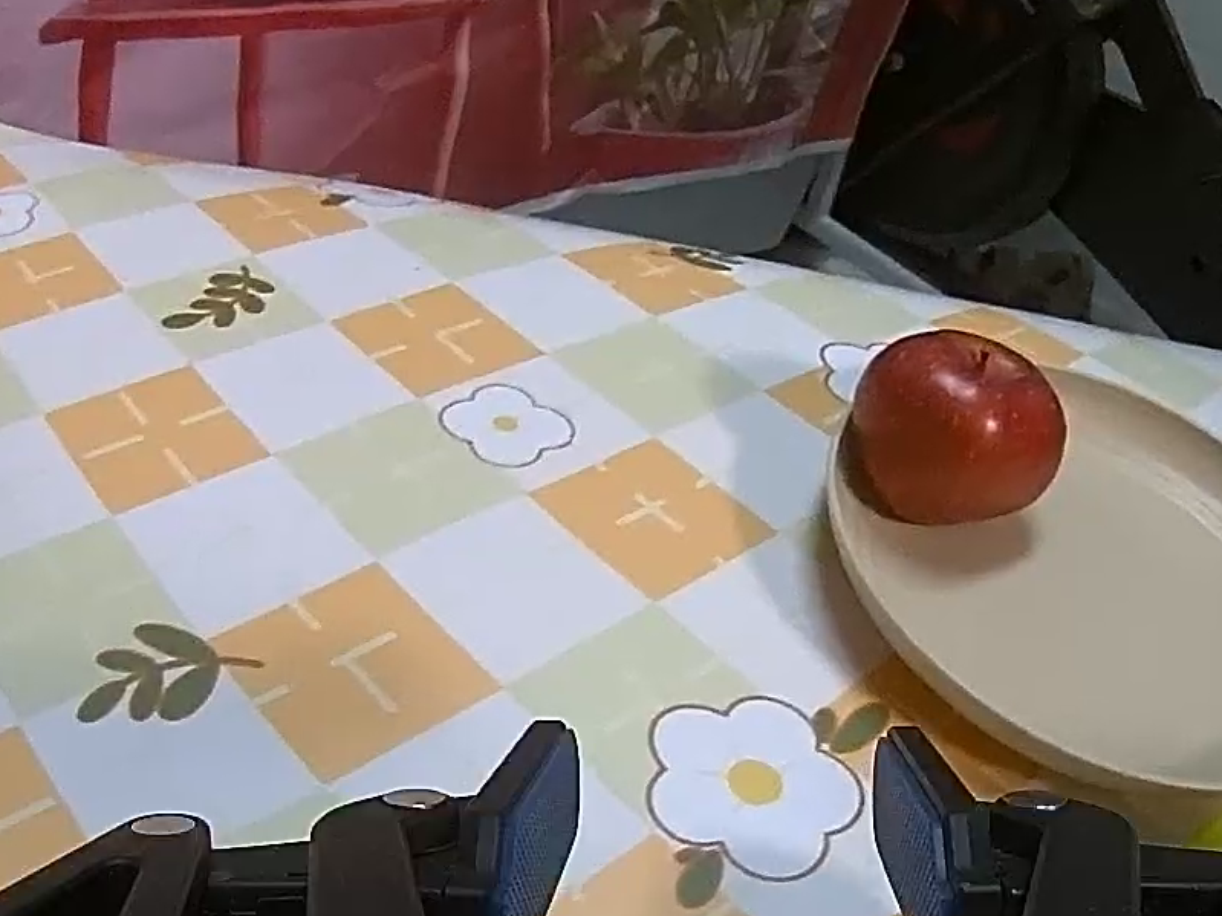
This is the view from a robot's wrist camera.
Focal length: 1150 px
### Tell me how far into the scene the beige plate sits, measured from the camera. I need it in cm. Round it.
36

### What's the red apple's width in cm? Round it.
7

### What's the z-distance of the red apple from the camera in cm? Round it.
33

